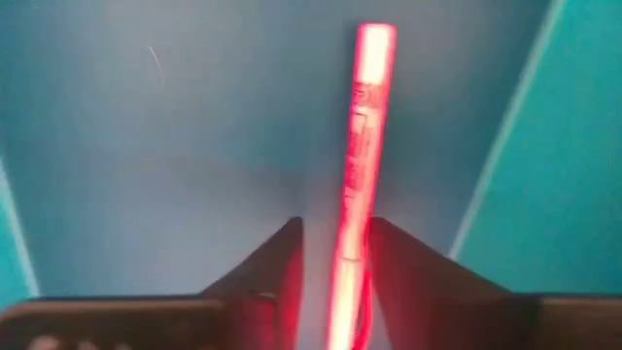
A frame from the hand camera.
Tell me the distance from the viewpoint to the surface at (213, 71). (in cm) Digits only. 9.5
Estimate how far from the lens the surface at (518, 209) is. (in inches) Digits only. 4.6
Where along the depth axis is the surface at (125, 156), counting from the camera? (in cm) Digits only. 10.6
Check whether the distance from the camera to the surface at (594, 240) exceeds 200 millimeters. No.
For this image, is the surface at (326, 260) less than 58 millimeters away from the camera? No.
